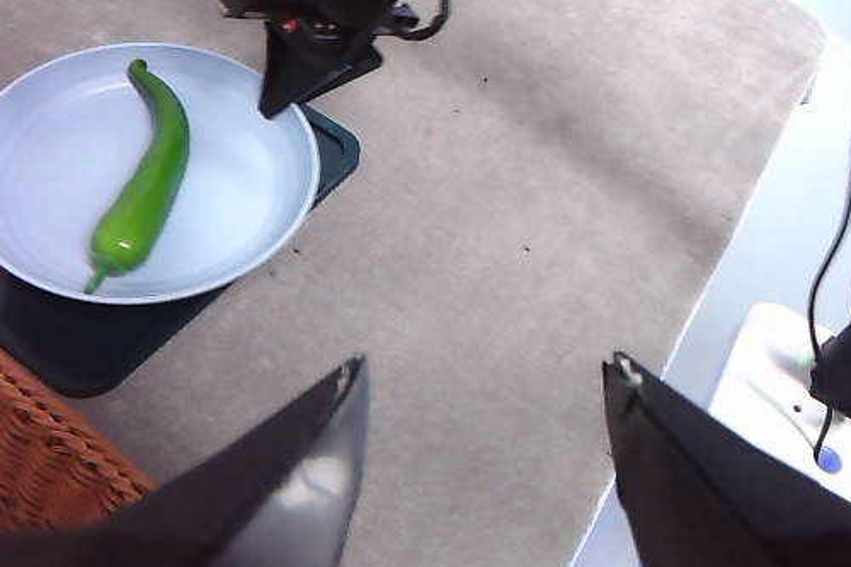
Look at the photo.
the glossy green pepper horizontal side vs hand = left
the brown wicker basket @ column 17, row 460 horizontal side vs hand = left
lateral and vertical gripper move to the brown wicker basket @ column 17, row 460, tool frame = left 0.231 m, down 0.170 m
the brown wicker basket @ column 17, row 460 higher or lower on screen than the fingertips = lower
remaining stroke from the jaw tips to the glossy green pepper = 0.326 m
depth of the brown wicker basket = 0.380 m
